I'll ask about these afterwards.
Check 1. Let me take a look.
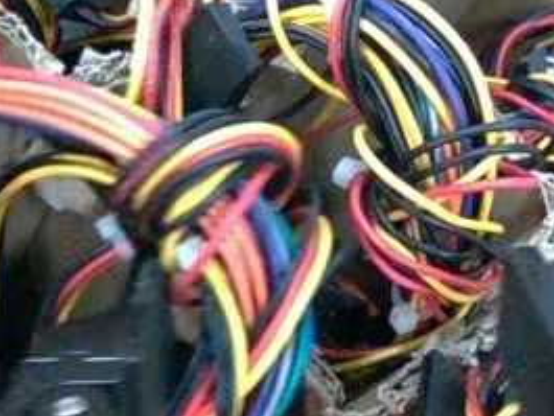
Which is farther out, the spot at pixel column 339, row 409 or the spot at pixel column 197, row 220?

The spot at pixel column 339, row 409.

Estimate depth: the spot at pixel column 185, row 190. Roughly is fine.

139mm.

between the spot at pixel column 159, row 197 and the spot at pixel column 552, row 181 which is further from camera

The spot at pixel column 552, row 181.

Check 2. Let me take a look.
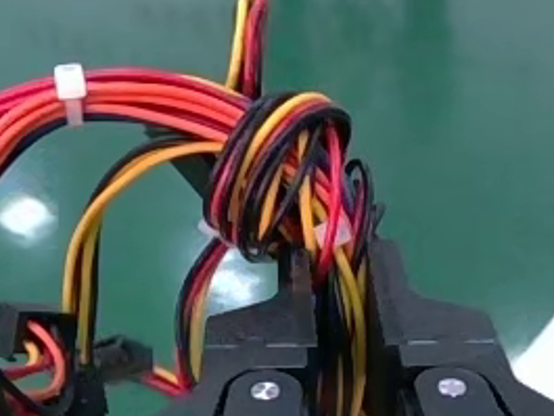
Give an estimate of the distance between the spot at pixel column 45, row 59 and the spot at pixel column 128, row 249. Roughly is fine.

1592mm.

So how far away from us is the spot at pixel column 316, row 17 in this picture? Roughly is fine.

3870mm.

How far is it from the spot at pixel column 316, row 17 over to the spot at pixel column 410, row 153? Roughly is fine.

1211mm.

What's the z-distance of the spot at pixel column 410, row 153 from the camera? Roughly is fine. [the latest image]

2864mm.

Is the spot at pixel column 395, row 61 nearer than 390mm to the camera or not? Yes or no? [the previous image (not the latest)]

Yes.

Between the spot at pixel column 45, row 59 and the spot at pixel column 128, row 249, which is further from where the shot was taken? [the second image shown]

The spot at pixel column 45, row 59.

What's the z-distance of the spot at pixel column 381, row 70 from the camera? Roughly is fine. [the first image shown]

169mm.

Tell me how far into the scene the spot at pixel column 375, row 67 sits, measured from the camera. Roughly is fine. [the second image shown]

3406mm.

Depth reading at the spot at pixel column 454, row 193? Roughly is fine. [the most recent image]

2635mm.

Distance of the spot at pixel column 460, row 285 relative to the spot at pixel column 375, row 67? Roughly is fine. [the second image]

1342mm.

